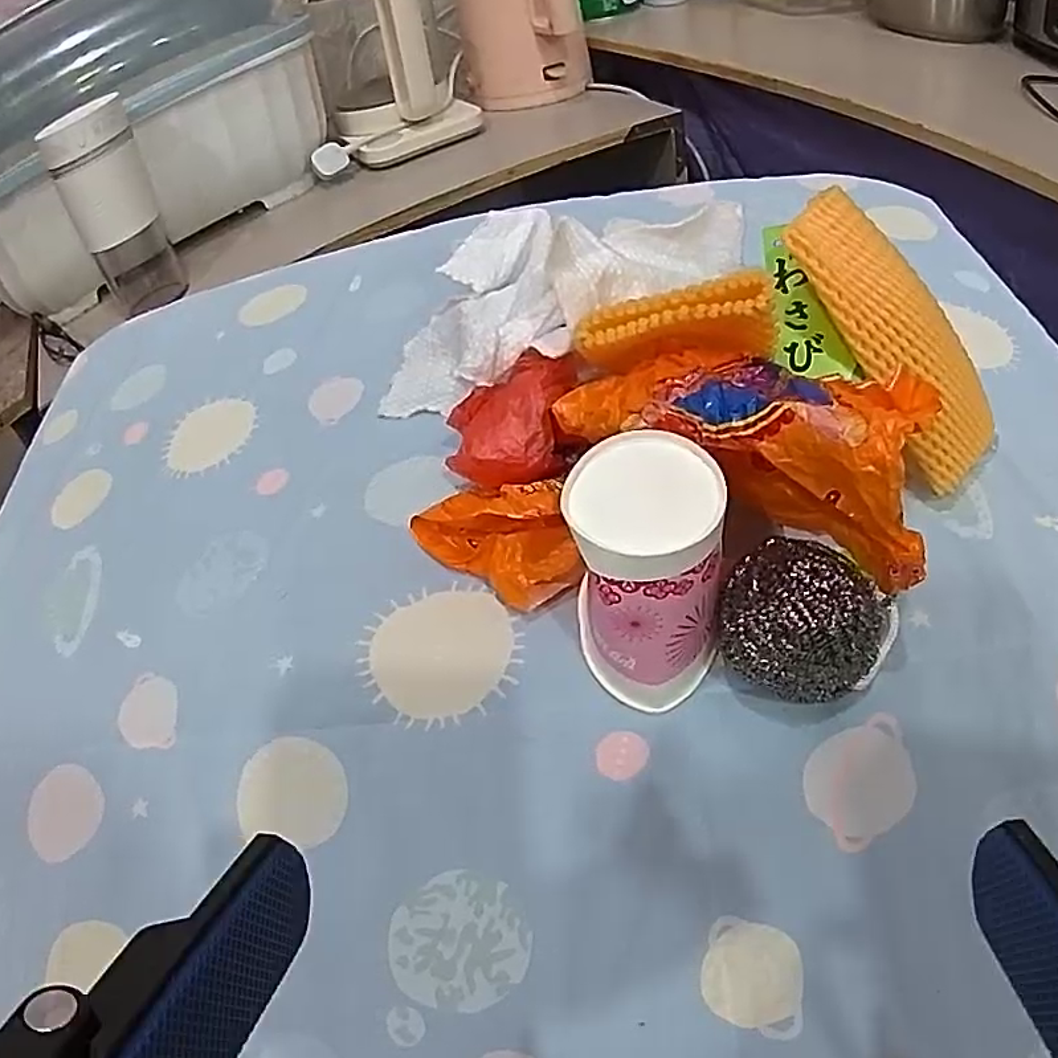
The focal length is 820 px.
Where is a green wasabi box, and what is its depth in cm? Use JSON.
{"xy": [801, 305], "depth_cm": 33.9}
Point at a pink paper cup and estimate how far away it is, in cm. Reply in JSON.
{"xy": [646, 563], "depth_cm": 24.5}
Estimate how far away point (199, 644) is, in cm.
33.7
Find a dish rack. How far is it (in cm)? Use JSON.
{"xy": [130, 106], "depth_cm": 52.3}
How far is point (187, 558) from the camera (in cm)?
37.1
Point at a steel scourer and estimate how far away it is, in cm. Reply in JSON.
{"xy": [801, 620], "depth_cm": 26.7}
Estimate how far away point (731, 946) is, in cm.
24.6
